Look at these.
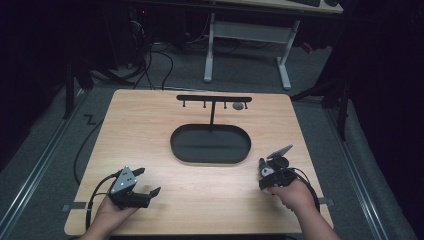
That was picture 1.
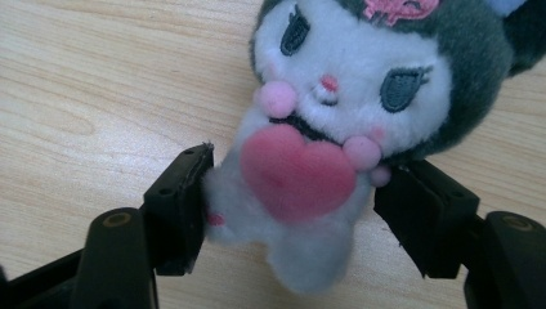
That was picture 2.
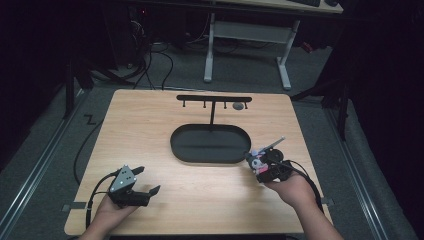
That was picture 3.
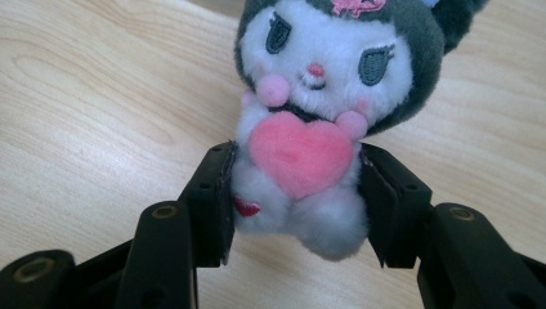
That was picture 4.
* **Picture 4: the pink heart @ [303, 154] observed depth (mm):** 72
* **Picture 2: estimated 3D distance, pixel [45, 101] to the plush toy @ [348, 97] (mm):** 131
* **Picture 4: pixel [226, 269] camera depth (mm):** 171
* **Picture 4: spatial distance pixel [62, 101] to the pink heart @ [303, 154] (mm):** 164
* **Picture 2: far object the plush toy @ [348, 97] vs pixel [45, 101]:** pixel [45, 101]
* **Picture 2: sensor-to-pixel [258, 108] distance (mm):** 71
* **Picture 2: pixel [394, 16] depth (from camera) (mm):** 67
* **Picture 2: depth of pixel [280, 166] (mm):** 74
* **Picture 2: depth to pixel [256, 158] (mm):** 75
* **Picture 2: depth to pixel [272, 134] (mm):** 72
